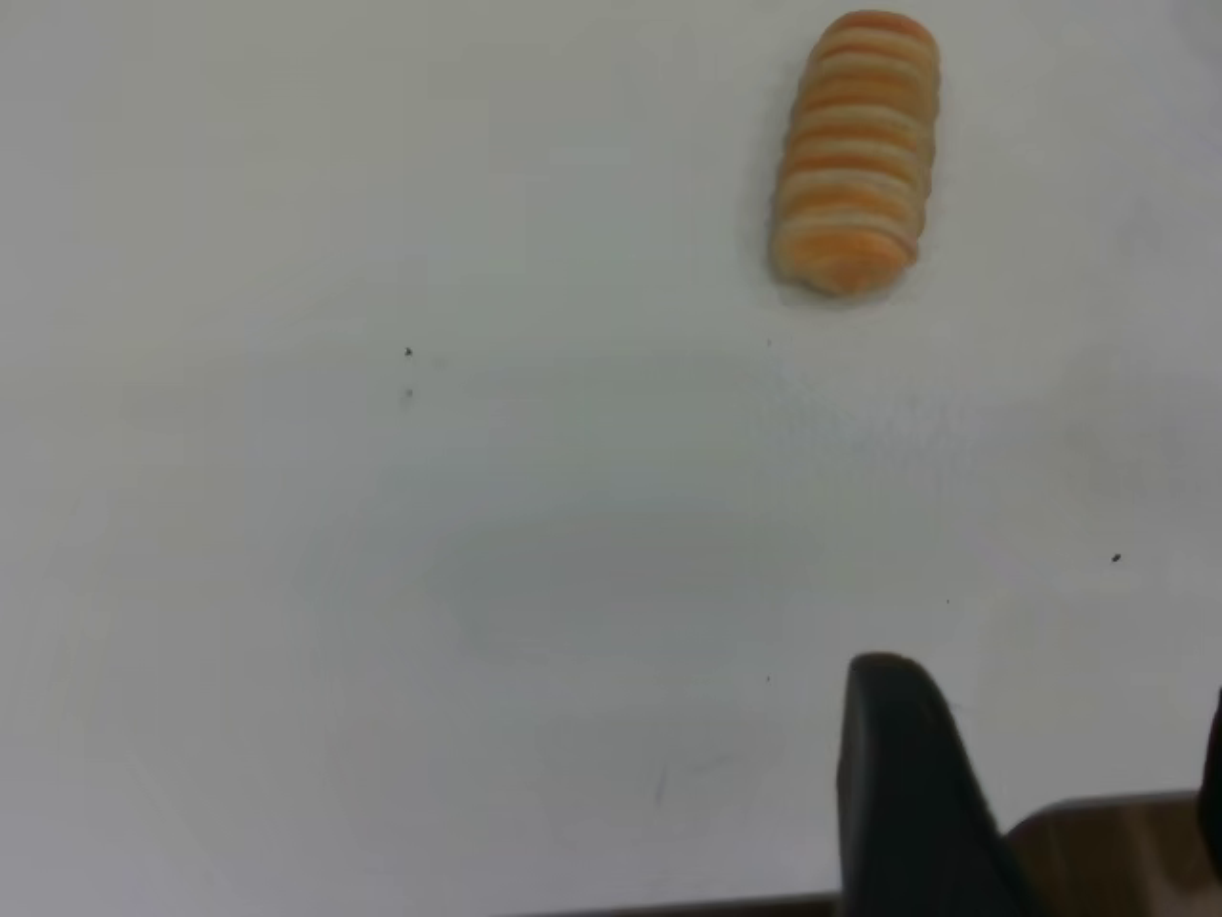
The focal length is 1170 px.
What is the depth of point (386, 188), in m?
0.548
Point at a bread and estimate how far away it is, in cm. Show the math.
Position in the image: (860, 148)
Opposite edges: (786, 140), (930, 164)
Size in the image = √((930 - 786)² + (164 - 140)²) = 146 px
True size ≈ 6.3 cm
Distance = focal length × true size / size in the image = 1170 × 6.3 / 146 = 50.5 cm
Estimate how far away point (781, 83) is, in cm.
57.6
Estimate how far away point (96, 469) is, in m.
0.481
